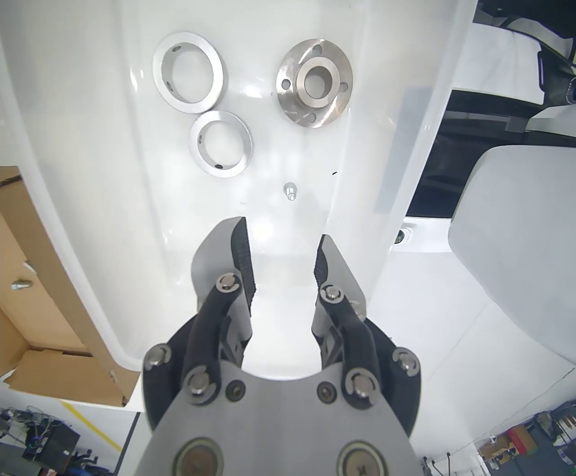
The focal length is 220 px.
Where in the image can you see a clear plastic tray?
(134, 226)

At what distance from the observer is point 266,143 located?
7.14 inches

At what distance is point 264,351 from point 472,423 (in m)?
4.400

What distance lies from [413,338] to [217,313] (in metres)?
1.808

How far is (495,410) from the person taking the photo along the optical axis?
2.557m

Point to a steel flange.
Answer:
(293, 103)

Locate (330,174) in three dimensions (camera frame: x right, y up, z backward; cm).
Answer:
(4.5, 6.1, -19.6)

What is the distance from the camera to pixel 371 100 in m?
0.165

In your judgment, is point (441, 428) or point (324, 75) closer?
point (324, 75)

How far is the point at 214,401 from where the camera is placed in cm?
5.6

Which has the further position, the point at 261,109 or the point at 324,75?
the point at 261,109

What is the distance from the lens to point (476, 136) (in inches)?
19.87

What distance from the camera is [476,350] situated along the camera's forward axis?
1634 mm

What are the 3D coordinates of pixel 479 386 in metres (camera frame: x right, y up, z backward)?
(2.075, -1.510, -2.043)

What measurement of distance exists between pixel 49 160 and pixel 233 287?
0.761 ft

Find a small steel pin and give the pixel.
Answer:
(290, 190)

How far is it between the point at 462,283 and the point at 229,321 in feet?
5.207

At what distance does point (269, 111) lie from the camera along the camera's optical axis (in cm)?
16.9

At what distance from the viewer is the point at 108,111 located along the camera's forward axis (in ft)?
0.539

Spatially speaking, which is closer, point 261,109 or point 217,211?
point 261,109
